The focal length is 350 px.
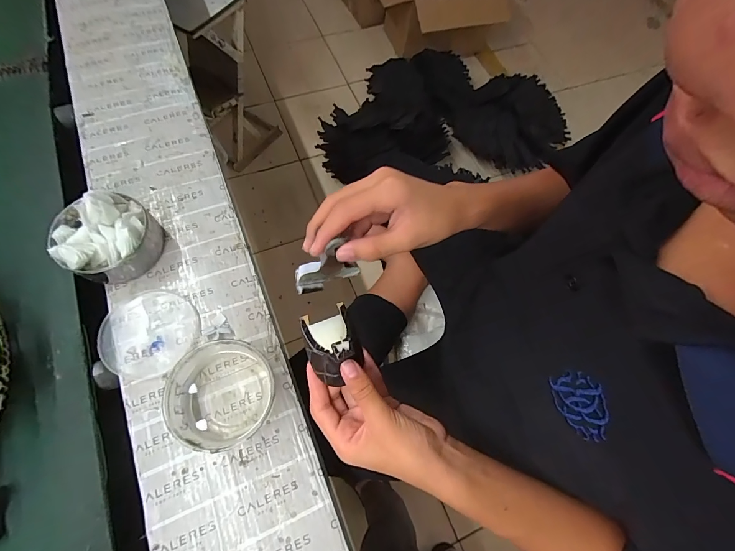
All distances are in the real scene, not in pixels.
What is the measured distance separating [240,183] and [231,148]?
17.7cm

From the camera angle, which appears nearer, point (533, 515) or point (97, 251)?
point (533, 515)

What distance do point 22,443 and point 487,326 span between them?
0.574 metres

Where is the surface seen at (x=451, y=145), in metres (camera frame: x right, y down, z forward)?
(0.398, -0.613, 1.637)

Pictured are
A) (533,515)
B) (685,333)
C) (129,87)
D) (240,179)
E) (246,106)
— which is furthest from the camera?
(246,106)

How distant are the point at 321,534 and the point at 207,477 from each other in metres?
0.147

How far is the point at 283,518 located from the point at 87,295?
399mm

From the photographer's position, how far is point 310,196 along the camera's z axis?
1618 mm

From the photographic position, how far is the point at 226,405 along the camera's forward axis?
42.9 centimetres

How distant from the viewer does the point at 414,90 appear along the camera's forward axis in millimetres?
1784

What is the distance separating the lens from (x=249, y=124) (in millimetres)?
1530

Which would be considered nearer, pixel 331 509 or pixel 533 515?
pixel 533 515

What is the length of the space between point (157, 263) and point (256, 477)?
323 millimetres

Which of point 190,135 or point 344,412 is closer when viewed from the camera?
point 344,412

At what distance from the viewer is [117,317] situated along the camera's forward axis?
0.466 metres

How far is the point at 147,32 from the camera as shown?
686 millimetres

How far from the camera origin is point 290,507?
0.400 meters

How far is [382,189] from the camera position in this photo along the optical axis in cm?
28.1

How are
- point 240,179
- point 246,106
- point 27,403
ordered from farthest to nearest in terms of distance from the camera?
point 246,106 > point 240,179 > point 27,403

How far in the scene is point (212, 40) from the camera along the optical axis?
1175mm

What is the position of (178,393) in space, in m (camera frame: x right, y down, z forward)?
(-0.222, 0.138, 0.406)

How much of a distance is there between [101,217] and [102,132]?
24.6 cm

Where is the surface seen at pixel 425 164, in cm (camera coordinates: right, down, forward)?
(25.5, -49.3, 153.8)
